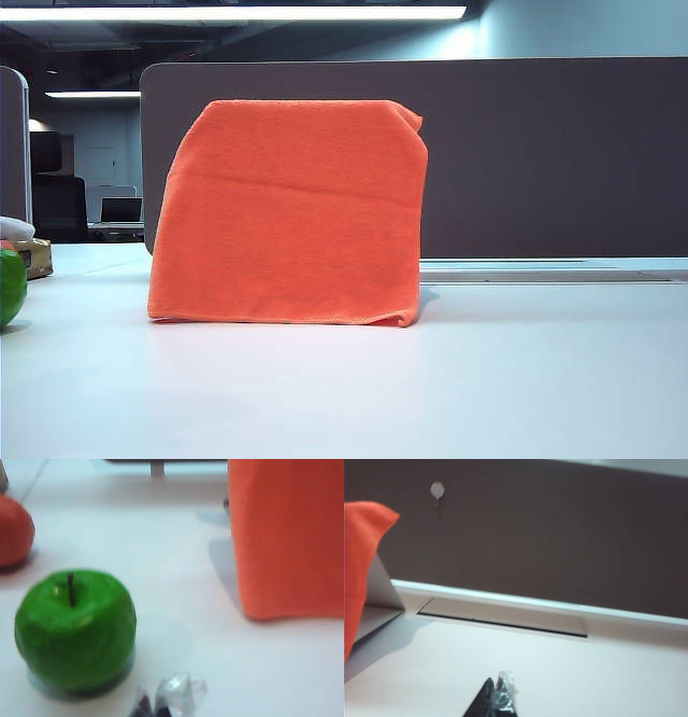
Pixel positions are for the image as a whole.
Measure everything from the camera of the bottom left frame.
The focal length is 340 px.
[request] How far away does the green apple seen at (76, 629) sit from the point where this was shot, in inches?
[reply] 8.2 in.
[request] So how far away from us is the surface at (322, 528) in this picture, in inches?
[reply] 11.3 in.
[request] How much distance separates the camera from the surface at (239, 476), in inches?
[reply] 10.9 in.
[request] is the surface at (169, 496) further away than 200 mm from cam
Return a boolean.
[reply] True
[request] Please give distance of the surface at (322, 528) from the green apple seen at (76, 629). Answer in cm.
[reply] 21.7 cm.
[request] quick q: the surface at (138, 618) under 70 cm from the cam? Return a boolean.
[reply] True
